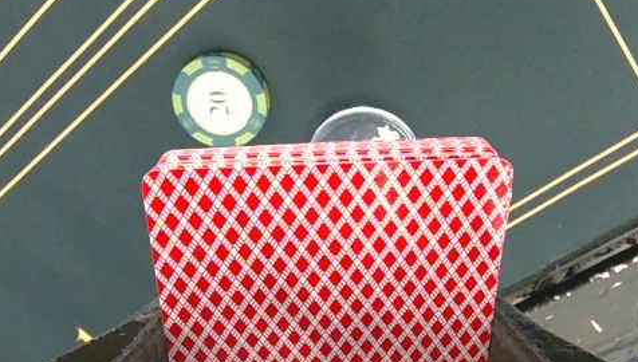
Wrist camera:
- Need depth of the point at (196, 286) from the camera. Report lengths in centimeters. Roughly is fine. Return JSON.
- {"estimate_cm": 10}
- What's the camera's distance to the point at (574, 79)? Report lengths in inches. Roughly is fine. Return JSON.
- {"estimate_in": 9}
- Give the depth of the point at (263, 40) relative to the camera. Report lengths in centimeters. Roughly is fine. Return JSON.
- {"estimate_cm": 24}
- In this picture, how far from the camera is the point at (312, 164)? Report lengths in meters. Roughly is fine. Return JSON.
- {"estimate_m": 0.10}
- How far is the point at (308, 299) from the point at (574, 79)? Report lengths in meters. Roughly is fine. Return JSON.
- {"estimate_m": 0.18}
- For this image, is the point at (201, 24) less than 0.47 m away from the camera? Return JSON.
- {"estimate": true}
